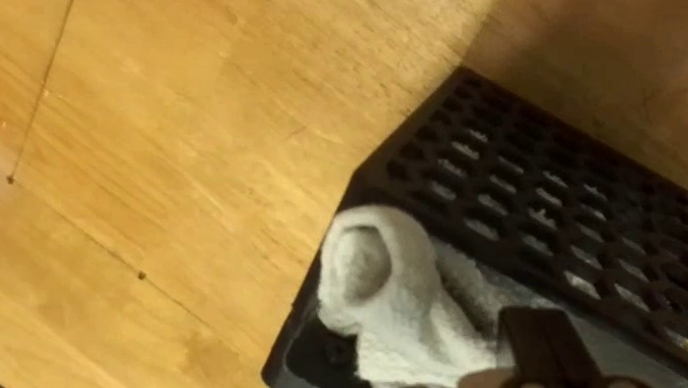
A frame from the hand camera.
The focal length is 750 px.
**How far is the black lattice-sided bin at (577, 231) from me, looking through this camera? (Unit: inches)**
9 in

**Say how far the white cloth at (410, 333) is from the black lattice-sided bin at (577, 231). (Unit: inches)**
3 in

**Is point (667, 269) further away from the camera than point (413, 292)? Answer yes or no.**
yes

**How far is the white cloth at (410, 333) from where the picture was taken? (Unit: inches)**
7 in

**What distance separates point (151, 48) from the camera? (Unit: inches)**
14 in

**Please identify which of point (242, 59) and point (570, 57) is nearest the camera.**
point (570, 57)

